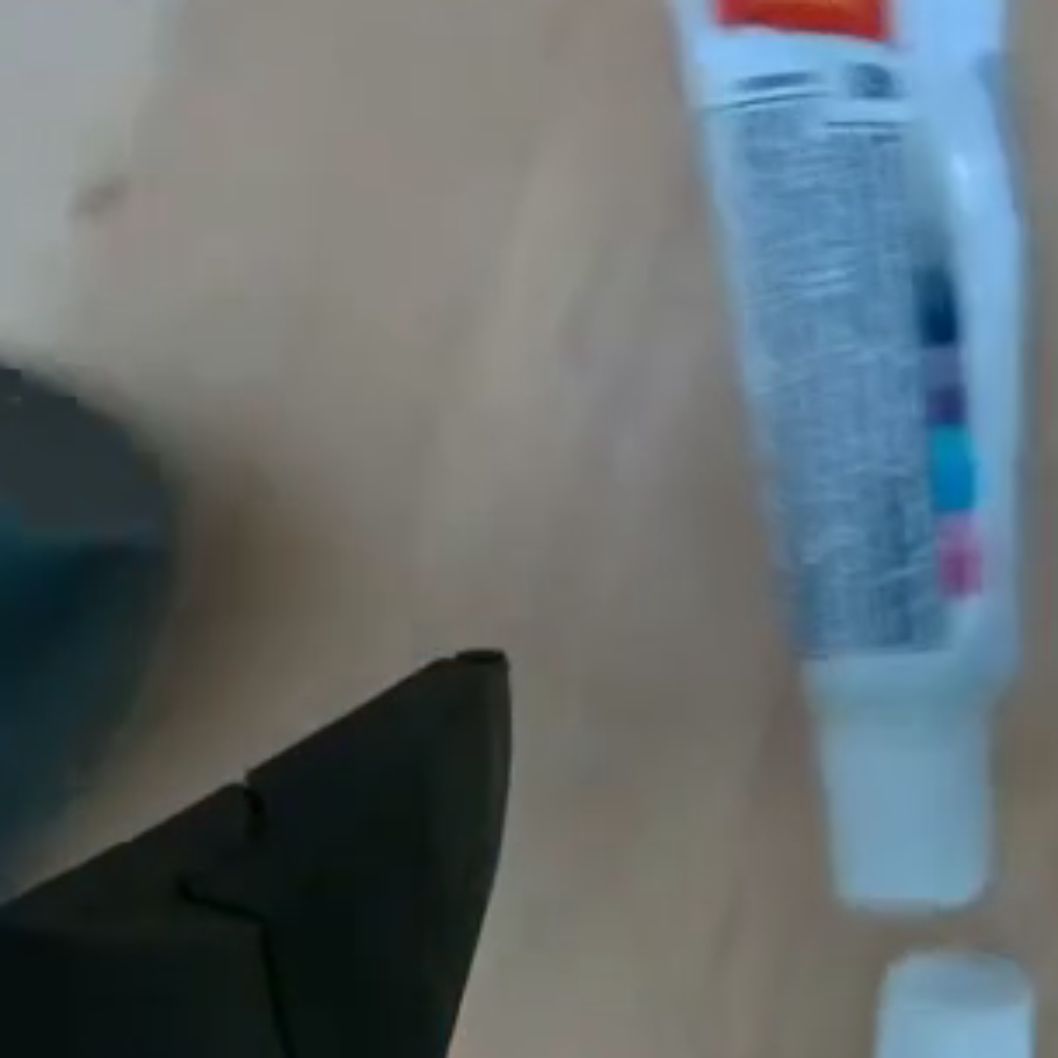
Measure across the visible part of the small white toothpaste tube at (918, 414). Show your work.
True size ≈ 2.7 cm
Edges: (754, 426), (1021, 407)
Size in the image = sqrt((1021 - 754)^2 + (426 - 407)^2) = 268 px
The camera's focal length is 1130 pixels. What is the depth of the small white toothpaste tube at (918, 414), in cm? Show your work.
Distance from the camera = focal length * true size / size in the image = 1130 * 2.7 / 268 = 11.4 cm
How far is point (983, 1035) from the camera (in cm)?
12.4
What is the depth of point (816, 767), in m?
0.126
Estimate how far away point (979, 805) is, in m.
0.116
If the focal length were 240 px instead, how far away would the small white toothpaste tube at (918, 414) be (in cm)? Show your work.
Distance from the camera = focal length * true size / size in the image = 240 * 2.7 / 268 = 2.4 cm
